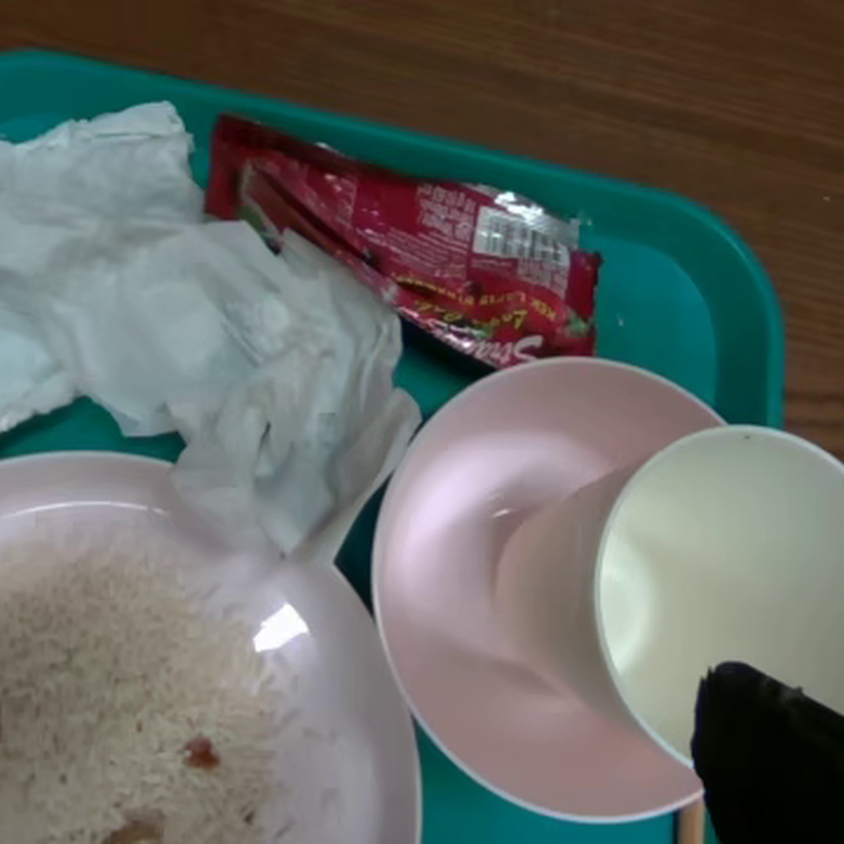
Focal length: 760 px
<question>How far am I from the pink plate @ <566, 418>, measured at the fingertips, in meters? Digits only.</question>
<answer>0.152</answer>
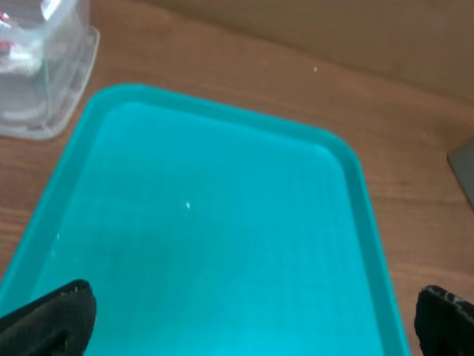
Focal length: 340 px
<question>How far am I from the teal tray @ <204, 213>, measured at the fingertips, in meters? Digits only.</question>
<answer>0.217</answer>
